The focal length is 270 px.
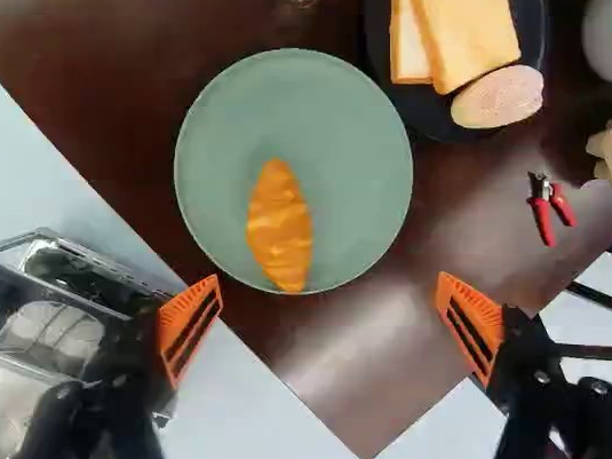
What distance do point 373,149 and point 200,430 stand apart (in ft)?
4.60

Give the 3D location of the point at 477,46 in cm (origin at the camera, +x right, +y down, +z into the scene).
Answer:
(18.9, -20.2, 28.5)

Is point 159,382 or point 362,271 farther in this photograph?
point 362,271

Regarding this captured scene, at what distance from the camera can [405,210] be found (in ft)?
1.08

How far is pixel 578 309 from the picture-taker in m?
1.39

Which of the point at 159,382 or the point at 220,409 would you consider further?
the point at 220,409

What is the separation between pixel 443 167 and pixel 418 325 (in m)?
0.23

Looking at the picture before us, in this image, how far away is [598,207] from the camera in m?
0.42

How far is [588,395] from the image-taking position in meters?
0.09

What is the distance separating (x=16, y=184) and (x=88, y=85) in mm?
951

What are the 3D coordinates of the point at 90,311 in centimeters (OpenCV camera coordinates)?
(-51.9, 20.0, 70.6)

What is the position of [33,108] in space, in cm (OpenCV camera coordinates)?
(-24.3, -10.8, 25.8)

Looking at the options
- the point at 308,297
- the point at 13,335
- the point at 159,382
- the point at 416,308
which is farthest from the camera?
the point at 13,335

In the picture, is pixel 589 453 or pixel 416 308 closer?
pixel 589 453

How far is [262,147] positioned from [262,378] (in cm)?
118.2

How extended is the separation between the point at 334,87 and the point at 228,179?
0.15 m

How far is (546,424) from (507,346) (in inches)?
1.20

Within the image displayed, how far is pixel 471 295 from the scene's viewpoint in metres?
0.14

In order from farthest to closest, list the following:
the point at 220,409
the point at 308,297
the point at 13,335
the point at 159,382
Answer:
the point at 220,409 → the point at 13,335 → the point at 308,297 → the point at 159,382

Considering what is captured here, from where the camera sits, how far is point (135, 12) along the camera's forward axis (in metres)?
0.26

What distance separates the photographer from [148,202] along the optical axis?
29.1 cm

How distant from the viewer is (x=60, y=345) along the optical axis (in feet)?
1.98

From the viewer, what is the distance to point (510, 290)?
413 millimetres
